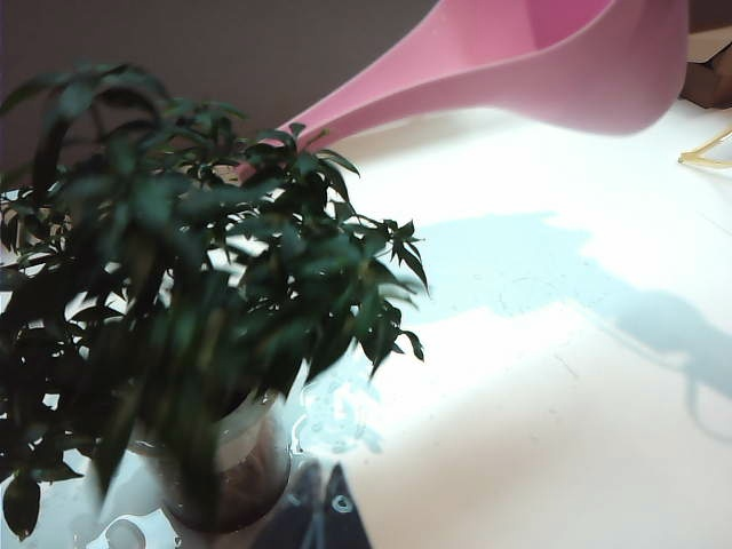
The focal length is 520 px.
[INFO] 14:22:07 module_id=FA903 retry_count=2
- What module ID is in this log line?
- FA903
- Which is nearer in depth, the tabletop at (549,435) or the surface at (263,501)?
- The surface at (263,501).
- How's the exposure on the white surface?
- Very bright, partly washed out
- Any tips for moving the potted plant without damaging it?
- Grip it low around the pot and keep clear of the leaves and stems.
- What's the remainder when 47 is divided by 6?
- The remainder is 5, since 6 times 7 is 42.
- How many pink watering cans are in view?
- Just one
